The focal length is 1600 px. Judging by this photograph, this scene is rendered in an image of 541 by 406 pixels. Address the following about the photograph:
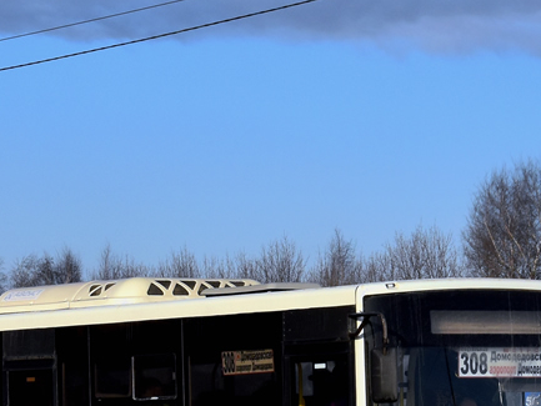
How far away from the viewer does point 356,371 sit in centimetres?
1167

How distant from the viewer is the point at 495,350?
470 inches

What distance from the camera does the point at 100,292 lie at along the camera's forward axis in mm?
14832

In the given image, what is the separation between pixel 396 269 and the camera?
76.0m

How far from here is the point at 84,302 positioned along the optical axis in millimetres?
14917

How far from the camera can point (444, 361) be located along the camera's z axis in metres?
11.7

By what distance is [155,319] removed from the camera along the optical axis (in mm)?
13644

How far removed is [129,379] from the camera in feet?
45.3

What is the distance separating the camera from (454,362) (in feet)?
38.5

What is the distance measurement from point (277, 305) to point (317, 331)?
1.73 feet

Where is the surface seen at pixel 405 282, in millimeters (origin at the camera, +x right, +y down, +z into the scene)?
(983, 583, 11644)

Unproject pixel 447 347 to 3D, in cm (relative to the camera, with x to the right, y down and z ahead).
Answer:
(131, 107, 1174)

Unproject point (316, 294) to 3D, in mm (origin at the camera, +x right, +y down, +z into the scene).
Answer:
(352, 695, 12173)

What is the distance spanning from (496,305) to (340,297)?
1.21 m
